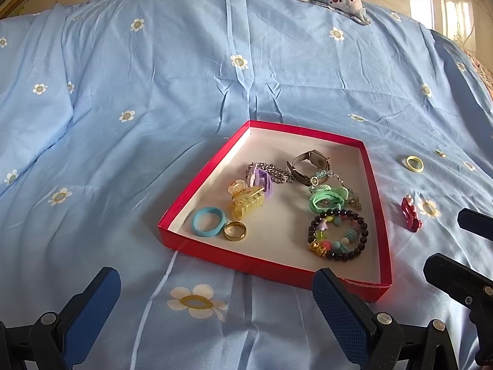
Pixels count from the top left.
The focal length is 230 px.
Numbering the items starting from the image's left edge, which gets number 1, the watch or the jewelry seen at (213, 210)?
The jewelry

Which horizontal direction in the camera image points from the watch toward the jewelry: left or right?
Left

